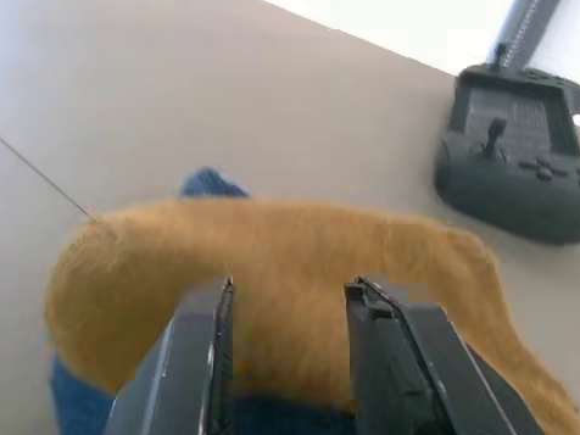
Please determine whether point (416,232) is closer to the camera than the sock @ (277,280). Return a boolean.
false

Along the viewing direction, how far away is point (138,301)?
From the viewpoint of this photo, point (138,301) is 0.116 meters away.

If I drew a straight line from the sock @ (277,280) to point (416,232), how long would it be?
The estimated distance from point (416,232) to the sock @ (277,280) is 0.061 meters.

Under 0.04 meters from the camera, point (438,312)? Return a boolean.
false

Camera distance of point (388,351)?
In camera coordinates, point (388,351) has a depth of 0.071 meters.

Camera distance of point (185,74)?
Relative to the camera, point (185,74) sits at a depth of 0.386 meters.

